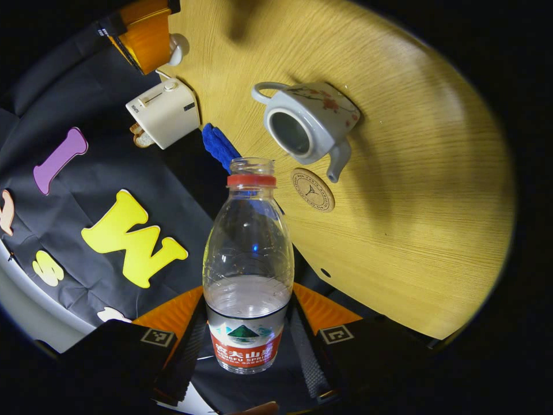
### Which is the more distant of the point at (150, 241) and the point at (194, 294)?
The point at (150, 241), I'd say.

### closest to cam between the point at (218, 272) and the point at (107, 155)?
The point at (218, 272) is in front.

### ok so the point at (177, 237) and the point at (212, 241), which one is further away from the camera in this shot
The farther one is the point at (177, 237).

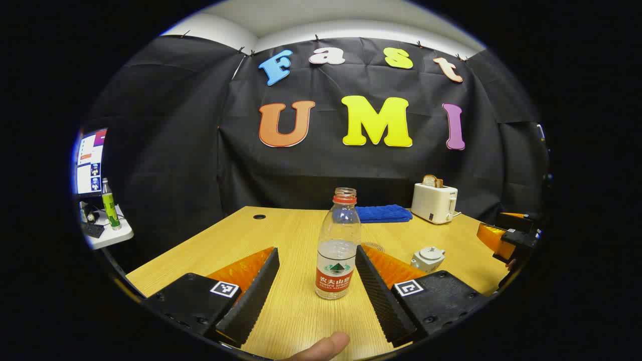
### ok so the point at (388, 293) and the point at (412, 109), which one is further away from the camera in this shot
The farther one is the point at (412, 109).

